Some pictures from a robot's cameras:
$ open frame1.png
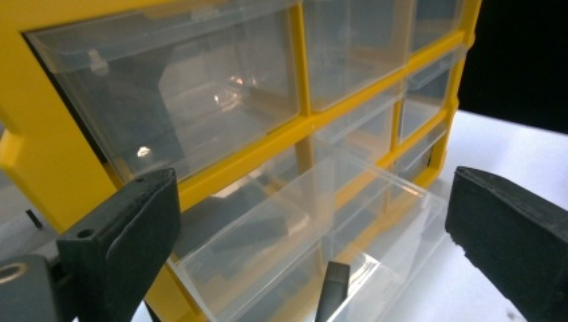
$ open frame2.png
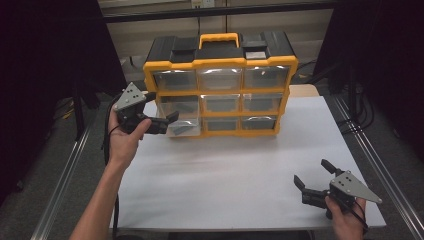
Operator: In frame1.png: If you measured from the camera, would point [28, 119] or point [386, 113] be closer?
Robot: That would be point [28, 119].
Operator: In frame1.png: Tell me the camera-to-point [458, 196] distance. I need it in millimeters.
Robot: Close to 89 millimeters.
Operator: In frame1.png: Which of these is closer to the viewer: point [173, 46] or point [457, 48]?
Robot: Point [173, 46], it seems.
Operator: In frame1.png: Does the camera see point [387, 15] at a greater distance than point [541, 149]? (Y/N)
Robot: N
